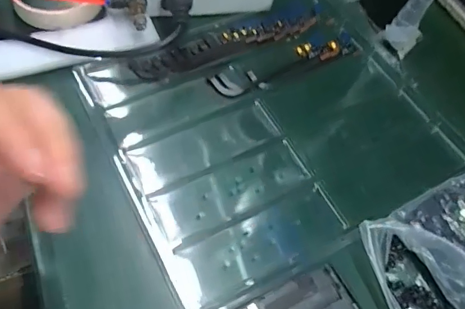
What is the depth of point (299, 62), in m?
0.38
